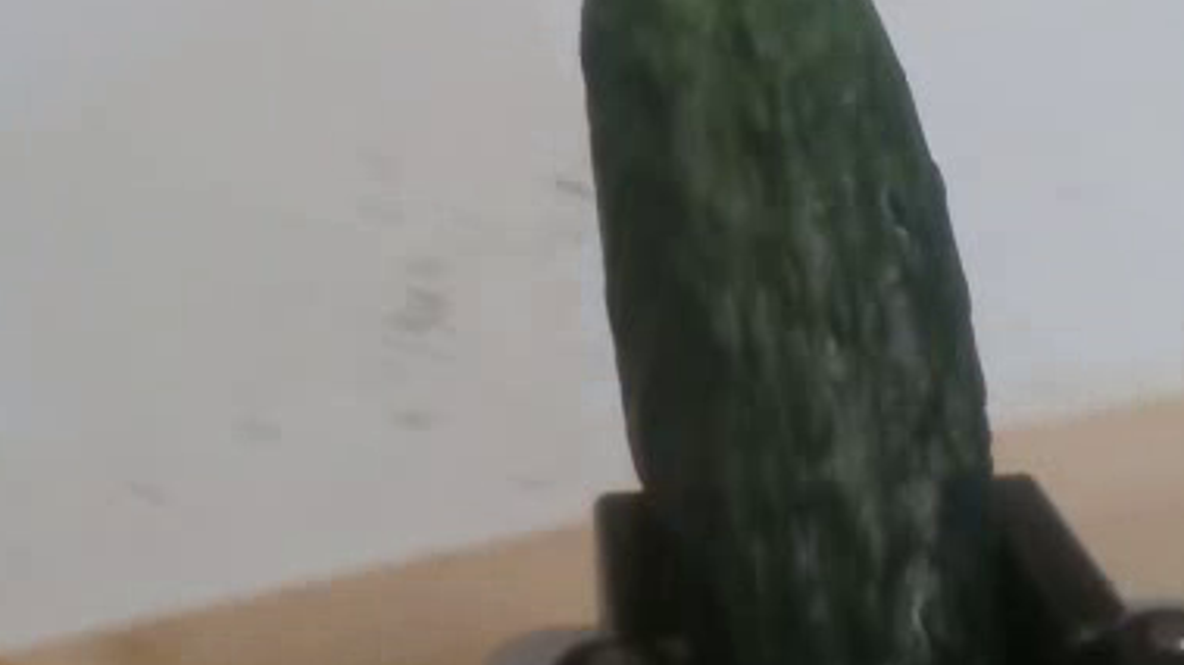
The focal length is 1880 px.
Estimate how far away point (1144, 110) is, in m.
0.431
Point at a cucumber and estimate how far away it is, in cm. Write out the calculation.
Position in the image: (804, 398)
Endpoints: (621, 374), (969, 316)
Apparent size = √((969 − 621)² + (374 − 316)²) = 353 px
Physical size ≈ 3.1 cm
Distance = focal length × physical size ÷ apparent size = 1880 × 3.1 ÷ 353 = 16.5 cm
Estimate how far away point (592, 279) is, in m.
0.438
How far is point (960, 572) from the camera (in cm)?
15.5
